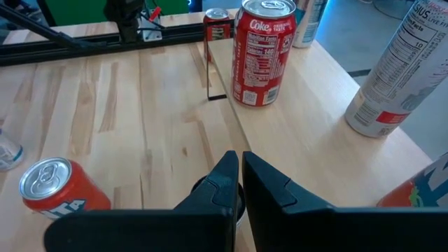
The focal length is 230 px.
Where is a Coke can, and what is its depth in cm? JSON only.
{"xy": [264, 19], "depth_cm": 21.6}
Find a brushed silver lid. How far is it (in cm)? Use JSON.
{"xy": [44, 179], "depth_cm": 26.2}
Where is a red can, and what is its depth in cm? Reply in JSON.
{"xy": [59, 192], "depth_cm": 25.6}
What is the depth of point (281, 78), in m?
0.273
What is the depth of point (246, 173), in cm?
9.4
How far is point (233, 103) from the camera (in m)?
0.307
